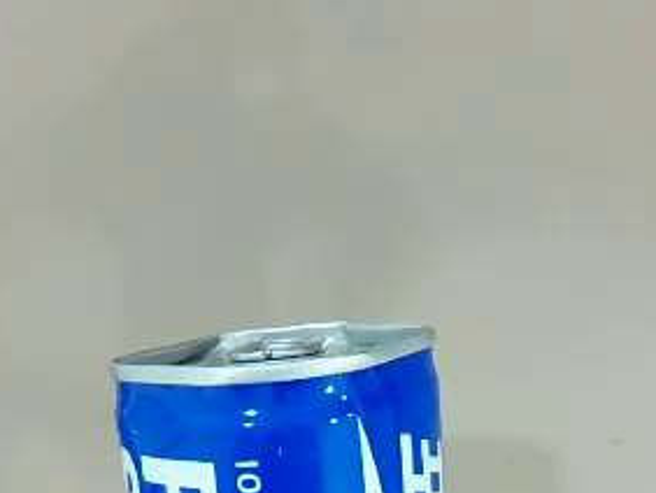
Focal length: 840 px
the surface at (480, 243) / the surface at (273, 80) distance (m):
0.109
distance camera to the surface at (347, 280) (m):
0.319
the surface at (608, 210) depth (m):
0.304
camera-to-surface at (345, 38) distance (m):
0.345
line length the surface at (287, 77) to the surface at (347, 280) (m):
0.090
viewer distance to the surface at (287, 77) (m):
0.346
